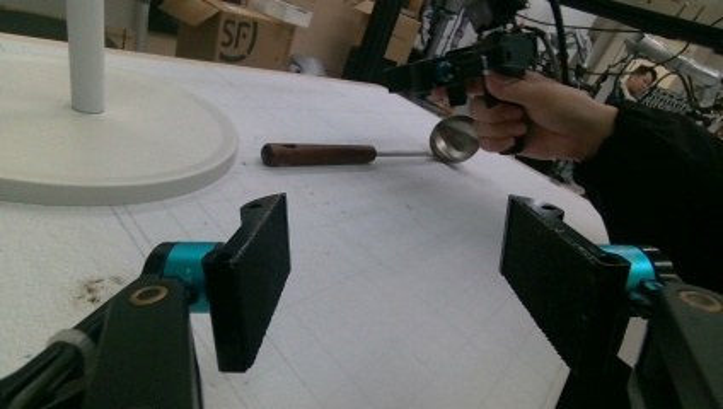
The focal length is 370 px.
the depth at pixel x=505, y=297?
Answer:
27.4 centimetres
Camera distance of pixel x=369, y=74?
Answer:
155.0 centimetres
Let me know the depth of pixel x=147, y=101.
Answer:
31.1 centimetres
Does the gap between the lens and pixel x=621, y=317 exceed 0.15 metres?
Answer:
No
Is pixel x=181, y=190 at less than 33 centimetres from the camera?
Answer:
Yes
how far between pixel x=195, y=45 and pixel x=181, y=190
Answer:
181.3 centimetres
